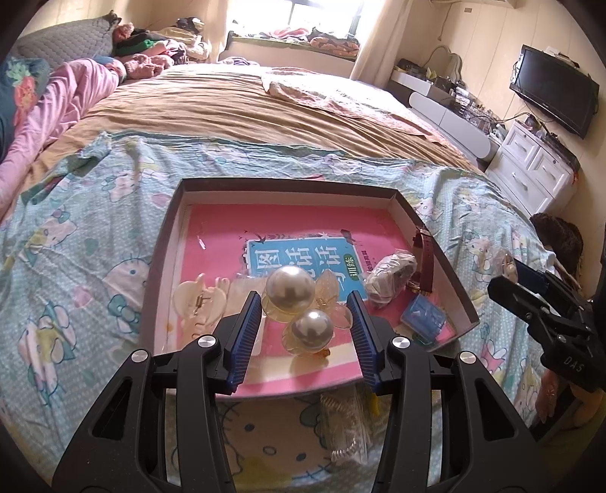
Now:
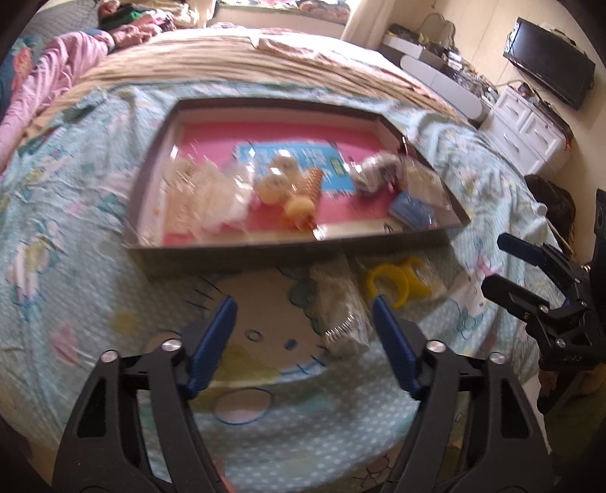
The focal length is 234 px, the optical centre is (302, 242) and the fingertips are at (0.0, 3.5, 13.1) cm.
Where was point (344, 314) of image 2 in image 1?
[348, 440]
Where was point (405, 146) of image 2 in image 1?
[421, 239]
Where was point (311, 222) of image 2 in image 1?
[323, 347]
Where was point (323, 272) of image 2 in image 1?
[332, 399]
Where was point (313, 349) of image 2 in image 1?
[320, 460]
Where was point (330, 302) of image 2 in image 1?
[337, 427]
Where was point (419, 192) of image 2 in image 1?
[432, 295]
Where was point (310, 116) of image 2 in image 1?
[323, 197]
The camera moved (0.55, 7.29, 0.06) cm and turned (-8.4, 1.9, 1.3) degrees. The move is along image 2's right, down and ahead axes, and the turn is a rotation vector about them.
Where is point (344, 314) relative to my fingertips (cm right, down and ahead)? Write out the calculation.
In image 1: (348, 440)
Lens distortion: too large to triangulate
Depth by eye ≈ 13.4 cm
Right of the camera ≈ 2.5 cm
Down from the camera ≈ 4.4 cm
From the fingertips = (right, down, depth) − fingertips = (2.5, 4.4, 13.4) − (0.0, 3.5, 13.1) = (2.5, 0.9, 0.3) cm
Between the fingers? maybe
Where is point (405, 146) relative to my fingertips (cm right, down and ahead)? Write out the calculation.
In image 1: (421, 239)
Lens distortion: too large to triangulate
Depth by eye ≈ 26.0 cm
Right of the camera ≈ 13.1 cm
Down from the camera ≈ -12.2 cm
From the fingertips = (right, down, depth) − fingertips = (13.1, -12.2, 26.0) − (0.0, 3.5, 13.1) = (13.1, -15.7, 12.9) cm
Between the fingers? no
